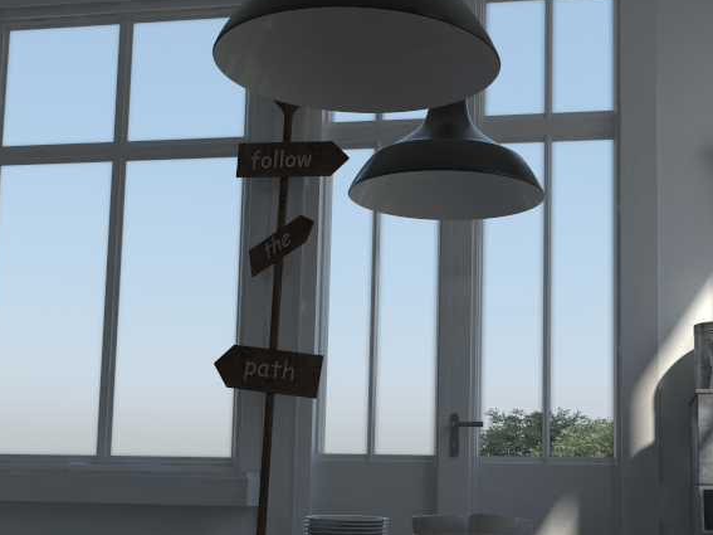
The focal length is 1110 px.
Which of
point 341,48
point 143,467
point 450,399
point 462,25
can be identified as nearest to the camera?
point 462,25

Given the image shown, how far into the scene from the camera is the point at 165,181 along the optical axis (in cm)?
502

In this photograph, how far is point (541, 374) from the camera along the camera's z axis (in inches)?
175

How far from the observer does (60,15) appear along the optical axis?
527 cm

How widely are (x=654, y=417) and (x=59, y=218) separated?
275cm

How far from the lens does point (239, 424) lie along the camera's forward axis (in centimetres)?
468

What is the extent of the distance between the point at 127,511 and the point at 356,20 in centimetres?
271

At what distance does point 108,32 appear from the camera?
5.23 metres

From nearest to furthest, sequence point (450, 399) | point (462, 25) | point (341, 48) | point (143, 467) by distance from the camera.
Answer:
1. point (462, 25)
2. point (341, 48)
3. point (450, 399)
4. point (143, 467)

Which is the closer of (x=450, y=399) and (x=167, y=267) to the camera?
(x=450, y=399)

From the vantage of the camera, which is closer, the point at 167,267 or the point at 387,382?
the point at 387,382

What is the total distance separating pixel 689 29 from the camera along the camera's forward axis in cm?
450

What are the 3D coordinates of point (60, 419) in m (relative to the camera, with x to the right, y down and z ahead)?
(-1.29, 0.67, 4.93)

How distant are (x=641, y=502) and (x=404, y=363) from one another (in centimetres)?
111

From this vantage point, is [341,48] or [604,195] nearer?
[341,48]

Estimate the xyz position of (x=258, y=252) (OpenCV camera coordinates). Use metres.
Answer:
(-0.40, -0.06, 4.67)

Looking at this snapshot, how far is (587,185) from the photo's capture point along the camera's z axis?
4.55 meters

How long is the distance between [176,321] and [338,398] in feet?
2.64

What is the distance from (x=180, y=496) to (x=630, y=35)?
8.54 feet

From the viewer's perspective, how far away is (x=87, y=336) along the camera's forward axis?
16.3 ft

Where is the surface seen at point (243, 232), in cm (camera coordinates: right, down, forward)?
(-48, -15, 486)

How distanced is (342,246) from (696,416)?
1718 mm

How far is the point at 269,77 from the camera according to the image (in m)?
2.80
